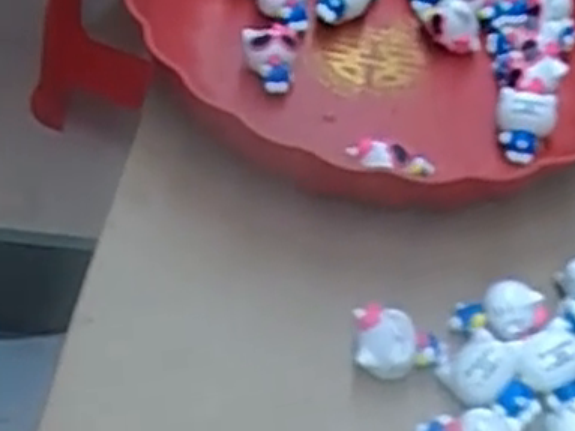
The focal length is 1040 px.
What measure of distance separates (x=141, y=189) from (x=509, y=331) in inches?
6.20

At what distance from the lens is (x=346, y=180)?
0.414 m

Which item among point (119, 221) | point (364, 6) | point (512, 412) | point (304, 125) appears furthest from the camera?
point (364, 6)

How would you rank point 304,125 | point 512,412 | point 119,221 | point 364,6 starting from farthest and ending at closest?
point 364,6 → point 304,125 → point 119,221 → point 512,412

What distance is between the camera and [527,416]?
0.380m

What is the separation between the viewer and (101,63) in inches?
56.29

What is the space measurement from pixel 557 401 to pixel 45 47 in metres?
1.225

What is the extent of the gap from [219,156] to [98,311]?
0.080 metres

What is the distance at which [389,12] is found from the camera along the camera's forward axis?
532 millimetres

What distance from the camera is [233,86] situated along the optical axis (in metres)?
0.491

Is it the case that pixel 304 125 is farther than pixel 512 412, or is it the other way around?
pixel 304 125

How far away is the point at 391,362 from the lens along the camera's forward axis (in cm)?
38.2

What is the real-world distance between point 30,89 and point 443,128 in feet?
3.714

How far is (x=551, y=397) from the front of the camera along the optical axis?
1.259 feet

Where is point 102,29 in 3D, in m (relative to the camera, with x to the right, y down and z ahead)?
(-0.253, -0.255, 1.402)

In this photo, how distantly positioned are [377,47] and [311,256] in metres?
0.138

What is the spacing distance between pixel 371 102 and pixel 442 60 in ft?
0.166

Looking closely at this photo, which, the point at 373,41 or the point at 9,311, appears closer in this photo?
the point at 373,41

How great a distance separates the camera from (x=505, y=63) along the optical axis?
0.498 metres

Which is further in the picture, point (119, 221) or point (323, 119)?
point (323, 119)

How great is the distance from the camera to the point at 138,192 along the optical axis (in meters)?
0.431

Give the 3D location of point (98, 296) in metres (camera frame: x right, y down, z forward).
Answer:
(-0.072, 0.030, 0.396)

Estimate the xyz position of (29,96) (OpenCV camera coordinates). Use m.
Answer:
(-0.383, -0.176, 1.524)
